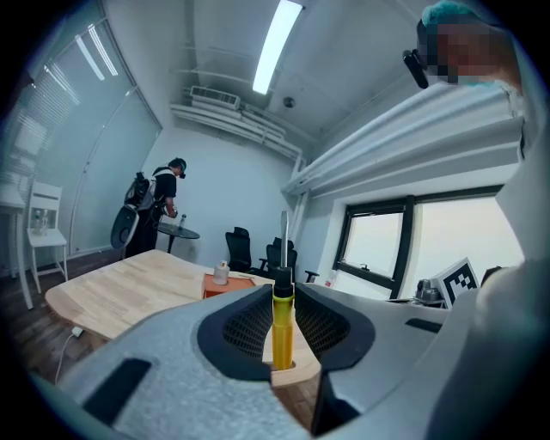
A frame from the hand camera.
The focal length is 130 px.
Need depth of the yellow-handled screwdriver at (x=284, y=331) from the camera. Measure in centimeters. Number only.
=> 8.8
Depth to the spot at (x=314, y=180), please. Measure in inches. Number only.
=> 71.5
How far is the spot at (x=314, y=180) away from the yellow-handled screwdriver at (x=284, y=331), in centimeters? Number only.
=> 193.3
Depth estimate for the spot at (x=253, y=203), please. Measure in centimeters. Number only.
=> 247.2
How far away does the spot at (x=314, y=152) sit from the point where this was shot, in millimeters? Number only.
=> 2575
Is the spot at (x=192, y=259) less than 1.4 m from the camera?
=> nope
